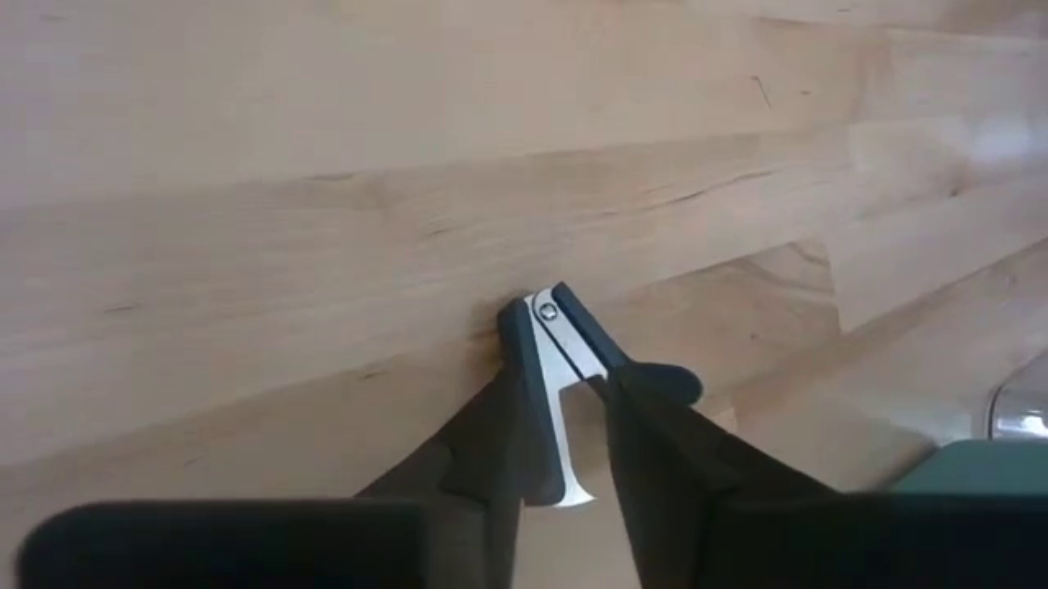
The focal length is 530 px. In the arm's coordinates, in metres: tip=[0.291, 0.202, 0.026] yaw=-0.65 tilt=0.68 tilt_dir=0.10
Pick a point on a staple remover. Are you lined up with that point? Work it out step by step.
Staple remover: pixel (557, 368)
Where the gripper would land if lowered vertically: (475, 375)
Offset right in the image ≈ 0.015 m
Offset up in the image ≈ 0.002 m
Image right, in the arm's axes = (cos(yaw), sin(yaw)) = (cos(-0.65), sin(-0.65)) = (0.796, -0.605)
Image up, in the arm's axes = (-sin(yaw), cos(yaw)) = (0.605, 0.796)
Move = offset right × image right + offset up × image up = 0.015 × (0.796, -0.605) + 0.002 × (0.605, 0.796) = (0.013, -0.007) m
New position = tip + move = (0.291, 0.202) + (0.013, -0.007) = (0.304, 0.195) m
Length of the move = √(0.013² + (-0.007)²) = 0.015 m
Lined up (within 0.02 m)? 0.015 < 0.02, so yes
